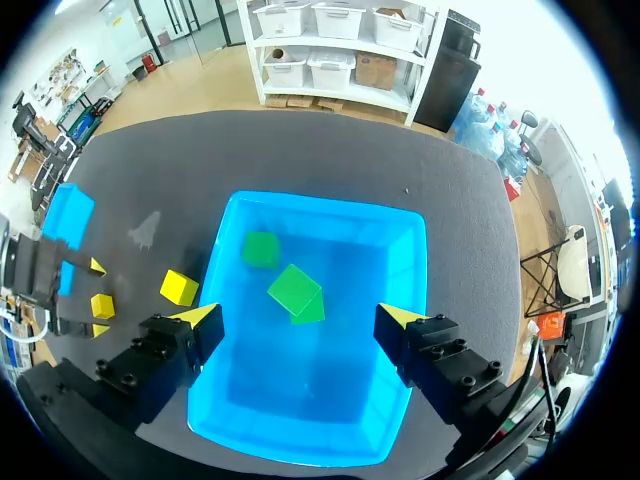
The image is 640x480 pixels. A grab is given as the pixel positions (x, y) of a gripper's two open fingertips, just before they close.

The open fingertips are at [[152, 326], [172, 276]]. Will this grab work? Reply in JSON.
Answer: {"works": false, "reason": "finger_hits_object"}

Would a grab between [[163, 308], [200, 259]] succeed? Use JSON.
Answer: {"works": true}

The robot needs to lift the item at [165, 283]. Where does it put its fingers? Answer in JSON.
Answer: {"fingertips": [[176, 314], [193, 264]]}

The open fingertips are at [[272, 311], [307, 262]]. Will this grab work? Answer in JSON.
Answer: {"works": true}

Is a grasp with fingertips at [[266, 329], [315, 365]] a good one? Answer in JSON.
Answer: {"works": false, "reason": "misses"}

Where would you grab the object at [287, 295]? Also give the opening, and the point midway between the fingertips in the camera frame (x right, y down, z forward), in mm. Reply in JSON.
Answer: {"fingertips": [[275, 273], [321, 312]], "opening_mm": 52, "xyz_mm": [-8, 51, 176]}

